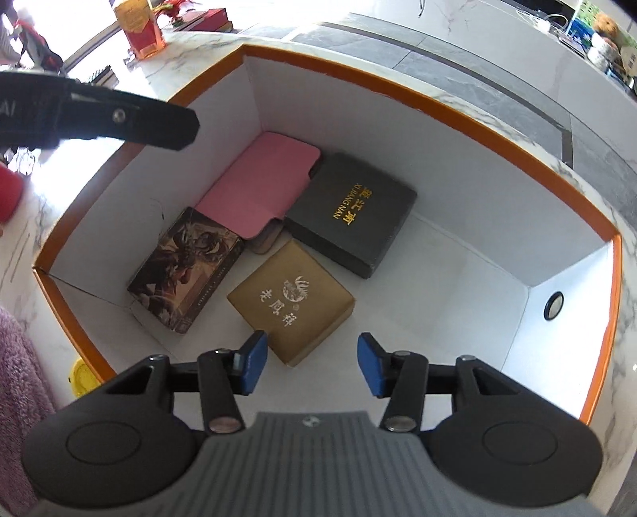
Is there a pink box in view?
Yes
Is the point at (85,277) further away from the camera than the point at (228,421)?
Yes
Compute the depth of the tan box in camera coordinates. Answer in centimeters.
17.5 cm
Give me the range from the camera to the point at (383,24). Answer in centimeters.
109.1 cm
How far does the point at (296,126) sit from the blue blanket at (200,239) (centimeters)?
No blue blanket in view, so I can't say.
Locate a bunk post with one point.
I can't find the bunk post in this picture.
